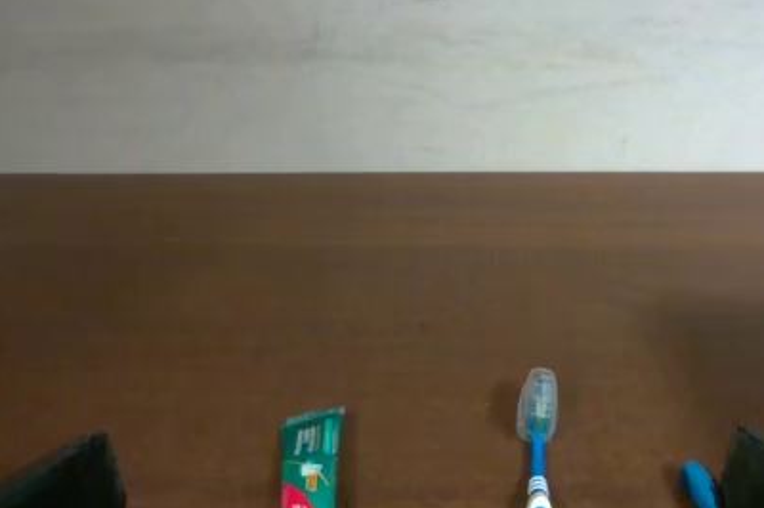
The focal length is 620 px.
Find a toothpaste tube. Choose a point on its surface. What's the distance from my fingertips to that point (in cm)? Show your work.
Where the fingertips would meet: at (418, 463), depth ~ 9.5 cm
Toothpaste tube: at (306, 430), depth ~ 31.5 cm
Forward = object depth - fingertip depth = 31.5 - 9.5 = 22.0 cm
Right of the fingertips ~ -5.9 cm
Down from the fingertips ~ 6.1 cm
Distance = sqrt(forward**2 + right**2 + down**2) = sqrt(22.0**2 + (-5.9)**2 + 6.1**2) = 23.6 cm
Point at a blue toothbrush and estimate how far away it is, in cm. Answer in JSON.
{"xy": [541, 394], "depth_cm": 32.1}
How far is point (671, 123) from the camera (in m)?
0.60
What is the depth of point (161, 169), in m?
0.65
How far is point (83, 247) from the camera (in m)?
0.51
